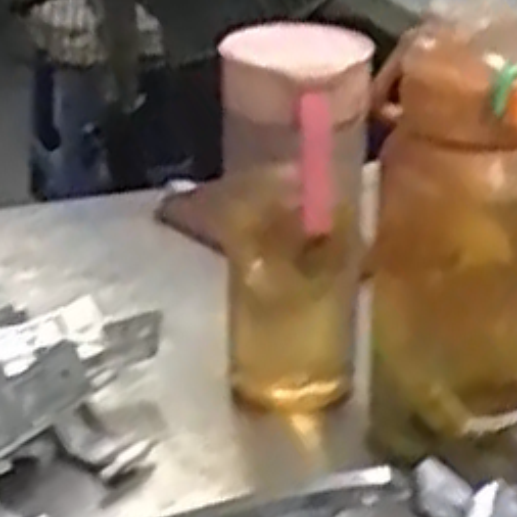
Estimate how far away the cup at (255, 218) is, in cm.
66.6
